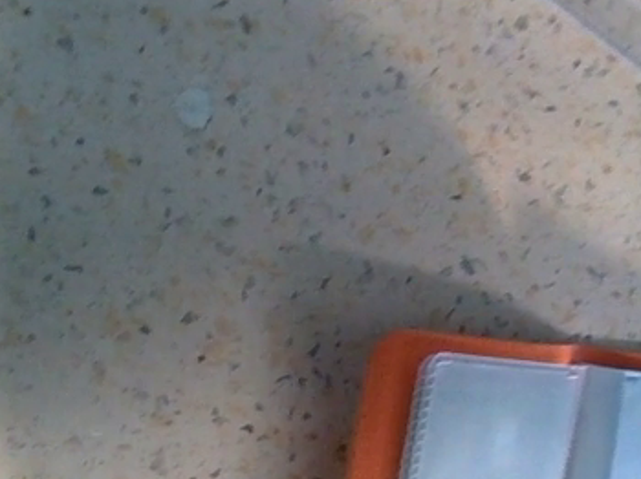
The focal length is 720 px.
Find the depth of the point at (306, 308). Use cm. Just the number.
15
What's the range from the camera to the point at (596, 95)? Use cm. Just the number.
18
Length of the straight line joining the point at (497, 174) and the point at (596, 95)? Use cm. Just the number.
4
